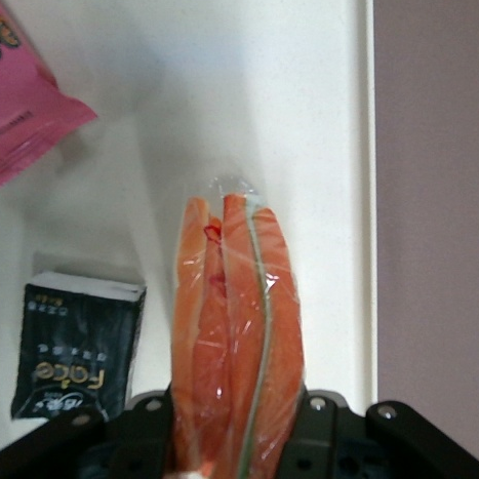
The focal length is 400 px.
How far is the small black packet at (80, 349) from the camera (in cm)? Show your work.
Real span ≈ 5.2 cm
Edge pixels: (20, 343), (133, 356)
Span in the image = √((133 - 20)² + (356 - 343)²) = 114 px
Depth = focal length × real span / span in the image = 400 × 5.2 / 114 = 18.2 cm
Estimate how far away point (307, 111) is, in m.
0.202
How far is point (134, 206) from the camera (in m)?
0.204
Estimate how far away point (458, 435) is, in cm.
25.7
